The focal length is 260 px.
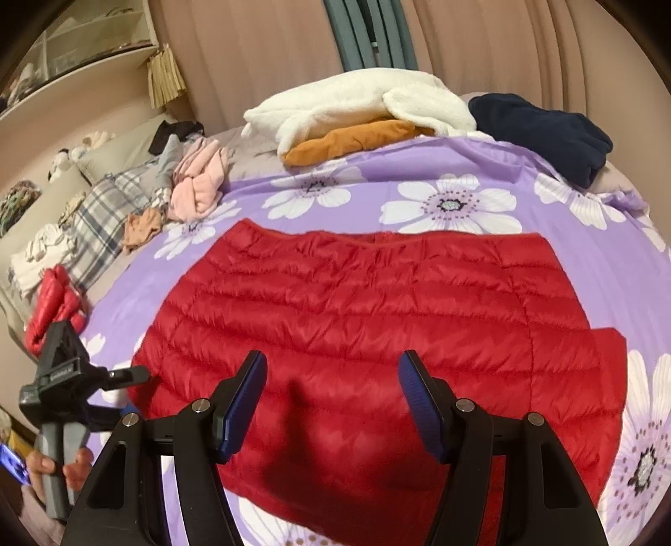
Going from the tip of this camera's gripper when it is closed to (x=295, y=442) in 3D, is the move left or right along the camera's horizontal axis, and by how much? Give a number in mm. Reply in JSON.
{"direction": "left", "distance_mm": 23}

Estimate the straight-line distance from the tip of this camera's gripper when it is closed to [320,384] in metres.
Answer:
0.023

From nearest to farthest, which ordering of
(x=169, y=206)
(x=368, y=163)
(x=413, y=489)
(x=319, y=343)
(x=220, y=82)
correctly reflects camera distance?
(x=413, y=489), (x=319, y=343), (x=368, y=163), (x=169, y=206), (x=220, y=82)

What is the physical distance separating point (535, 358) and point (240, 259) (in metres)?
0.276

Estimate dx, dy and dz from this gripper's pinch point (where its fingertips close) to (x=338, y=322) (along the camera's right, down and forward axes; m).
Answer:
(0.001, -0.014, 0.032)

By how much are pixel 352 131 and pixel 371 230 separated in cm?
25.6

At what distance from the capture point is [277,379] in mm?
147

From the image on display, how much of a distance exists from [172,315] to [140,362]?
6.2 cm

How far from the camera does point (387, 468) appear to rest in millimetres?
102

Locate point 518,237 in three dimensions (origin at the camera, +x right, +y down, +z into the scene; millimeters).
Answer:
(172, -45, 193)

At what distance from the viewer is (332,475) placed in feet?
0.356

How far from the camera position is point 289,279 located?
0.673 feet

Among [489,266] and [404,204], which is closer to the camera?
[489,266]

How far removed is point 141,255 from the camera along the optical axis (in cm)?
57.5

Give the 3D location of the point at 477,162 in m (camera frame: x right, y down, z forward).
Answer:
(0.268, -0.234, 0.392)

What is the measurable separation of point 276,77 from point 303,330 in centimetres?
142.5

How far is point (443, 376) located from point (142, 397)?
25.2 centimetres

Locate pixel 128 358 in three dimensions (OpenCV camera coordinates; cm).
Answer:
(-32.4, 11.2, 29.1)

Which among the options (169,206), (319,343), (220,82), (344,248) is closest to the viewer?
(319,343)

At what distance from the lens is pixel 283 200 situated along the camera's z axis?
0.538 meters

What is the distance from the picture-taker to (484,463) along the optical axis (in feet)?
0.151

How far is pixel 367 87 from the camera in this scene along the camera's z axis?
0.437m

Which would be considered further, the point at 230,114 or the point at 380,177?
the point at 230,114

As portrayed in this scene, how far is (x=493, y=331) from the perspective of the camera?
135 millimetres

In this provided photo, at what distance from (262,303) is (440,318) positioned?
0.422ft

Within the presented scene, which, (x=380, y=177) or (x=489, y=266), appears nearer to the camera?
(x=489, y=266)

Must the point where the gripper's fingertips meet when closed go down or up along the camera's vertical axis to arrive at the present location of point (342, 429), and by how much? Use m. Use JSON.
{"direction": "down", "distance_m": 0.039}
